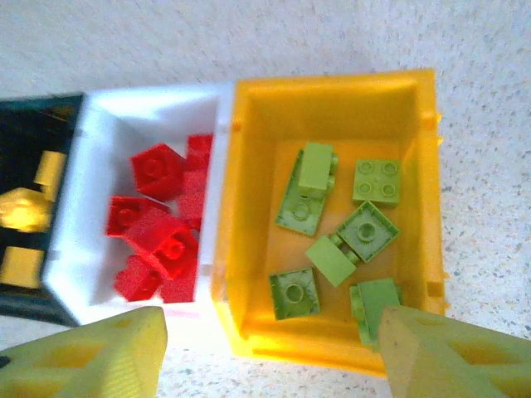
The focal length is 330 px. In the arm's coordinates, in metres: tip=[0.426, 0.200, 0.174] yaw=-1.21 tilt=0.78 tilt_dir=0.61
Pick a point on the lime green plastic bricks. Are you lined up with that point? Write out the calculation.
Lime green plastic bricks: pixel (365, 231)
Where the gripper would land, going straight down: (319, 307)
Gap right in the image ≈ 0.035 m
Gap up in the image ≈ 0.050 m
Image right, in the arm's axes = (cos(yaw), sin(yaw)) = (cos(-1.21), sin(-1.21)) = (0.353, -0.936)
Image up, in the arm's axes = (-sin(yaw), cos(yaw)) = (0.936, 0.353)
Move = gap right · image right + gap up · image up = 0.035 · (0.353, -0.936) + 0.050 · (0.936, 0.353) = (0.059, -0.015) m
New position = tip + move = (0.426, 0.200) + (0.059, -0.015) = (0.485, 0.185) m
Distance to move = √(0.059² + (-0.015)²) = 0.061 m
Lined up (within 0.02 m)? 0.061 ≥ 0.02, so no
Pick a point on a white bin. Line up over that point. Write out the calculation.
White bin: pixel (133, 111)
Where the gripper would land, going straight down: (319, 307)
Gap right in the image ≈ -0.130 m
Gap up in the image ≈ 0.146 m
Image right, in the arm's axes = (cos(yaw), sin(yaw)) = (cos(-1.21), sin(-1.21)) = (0.353, -0.936)
Image up, in the arm's axes = (-sin(yaw), cos(yaw)) = (0.936, 0.353)
Move = gap right · image right + gap up · image up = -0.130 · (0.353, -0.936) + 0.146 · (0.936, 0.353) = (0.091, 0.173) m
New position = tip + move = (0.426, 0.200) + (0.091, 0.173) = (0.517, 0.373) m
Distance to move = √(0.091² + 0.173²) = 0.195 m
Lined up to begin with (within 0.02 m)? 0.195 ≥ 0.02, so no
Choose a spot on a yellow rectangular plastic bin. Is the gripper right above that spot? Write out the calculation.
Yellow rectangular plastic bin: pixel (332, 91)
Where the gripper would land, going straight down: (319, 307)
Gap right in the image ≈ 0.020 m
Gap up in the image ≈ 0.127 m
Image right, in the arm's axes = (cos(yaw), sin(yaw)) = (cos(-1.21), sin(-1.21)) = (0.353, -0.936)
Image up, in the arm's axes = (-sin(yaw), cos(yaw)) = (0.936, 0.353)
Move = gap right · image right + gap up · image up = 0.020 · (0.353, -0.936) + 0.127 · (0.936, 0.353) = (0.126, 0.026) m
New position = tip + move = (0.426, 0.200) + (0.126, 0.026) = (0.552, 0.226) m
Distance to move = √(0.126² + 0.026²) = 0.129 m
Lined up (within 0.02 m)? 0.129 ≥ 0.02, so no
